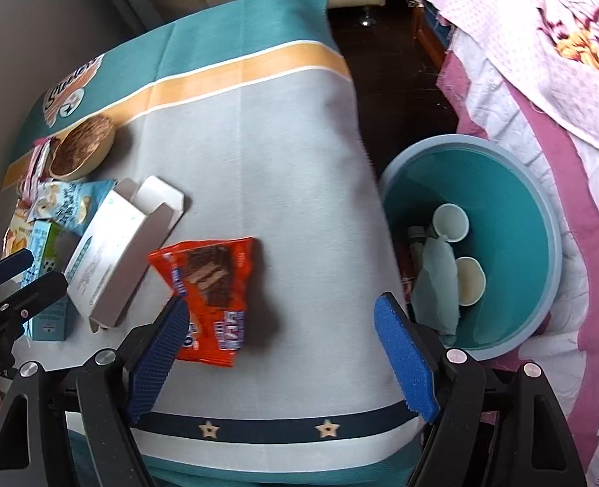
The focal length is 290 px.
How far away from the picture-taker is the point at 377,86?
860 millimetres

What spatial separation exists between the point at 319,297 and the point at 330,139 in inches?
5.06

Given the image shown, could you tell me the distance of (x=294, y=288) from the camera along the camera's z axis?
20.8cm

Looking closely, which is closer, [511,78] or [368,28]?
[511,78]

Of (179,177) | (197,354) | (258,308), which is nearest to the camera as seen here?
(197,354)

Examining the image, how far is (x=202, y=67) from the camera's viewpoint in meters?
0.29

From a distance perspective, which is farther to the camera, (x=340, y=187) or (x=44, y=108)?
(x=44, y=108)

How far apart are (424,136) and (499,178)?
560 millimetres

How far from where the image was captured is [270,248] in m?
0.22

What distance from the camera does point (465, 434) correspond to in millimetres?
48

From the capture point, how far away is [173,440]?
0.604 feet

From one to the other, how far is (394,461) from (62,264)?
1.139 feet

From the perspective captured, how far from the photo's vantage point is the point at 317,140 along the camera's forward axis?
0.768 feet

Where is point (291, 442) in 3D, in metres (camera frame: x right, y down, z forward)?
(-0.004, 0.145, 0.177)

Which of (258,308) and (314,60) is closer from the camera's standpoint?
(258,308)

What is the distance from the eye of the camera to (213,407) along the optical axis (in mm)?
191

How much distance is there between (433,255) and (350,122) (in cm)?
21.6

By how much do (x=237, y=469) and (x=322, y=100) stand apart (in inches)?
12.74

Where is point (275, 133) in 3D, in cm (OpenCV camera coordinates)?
(-2.1, -9.7, 24.3)

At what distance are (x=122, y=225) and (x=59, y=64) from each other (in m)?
0.75

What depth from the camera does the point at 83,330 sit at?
222 mm

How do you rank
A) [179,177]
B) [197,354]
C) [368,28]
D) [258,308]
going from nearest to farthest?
[197,354] → [258,308] → [179,177] → [368,28]

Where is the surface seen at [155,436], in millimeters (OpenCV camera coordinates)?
(-118, 168, 186)
